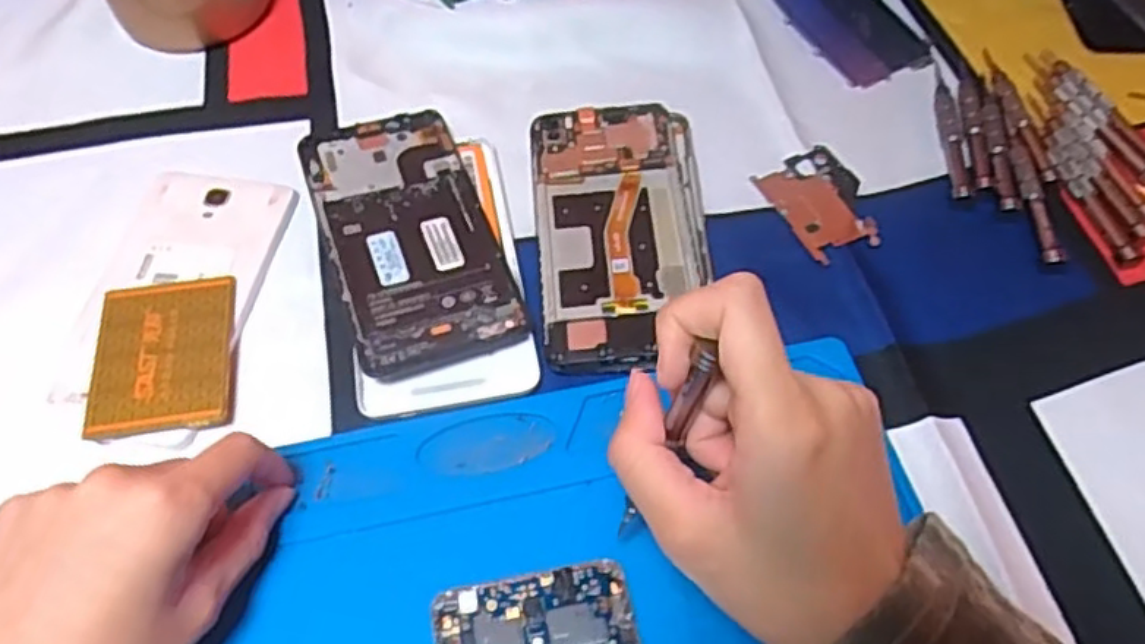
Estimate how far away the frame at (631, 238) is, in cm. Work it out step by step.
Edges: (608, 106), (625, 371)
True size across the view ≈ 12.5 cm
Apparent size = √((625 − 608)² + (371 − 106)²) = 266 px
Focal length ≈ 870 px
Depth = focal length × true size ÷ apparent size = 870 × 12.5 ÷ 266 = 40.9 cm
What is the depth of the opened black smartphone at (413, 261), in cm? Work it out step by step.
Edges: (379, 119), (450, 364)
True size across the view ≈ 12.0 cm
Apparent size = √((450 − 379)² + (364 − 119)²) = 255 px
Depth = focal length × true size ÷ apparent size = 870 × 12.0 ÷ 255 = 40.9 cm
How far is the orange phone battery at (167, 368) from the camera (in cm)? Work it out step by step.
Edges: (158, 284), (158, 432)
True size across the view ≈ 6.3 cm
Apparent size = 432 − 284 = 148 px
Depth = focal length × true size ÷ apparent size = 870 × 6.3 ÷ 148 = 37.0 cm
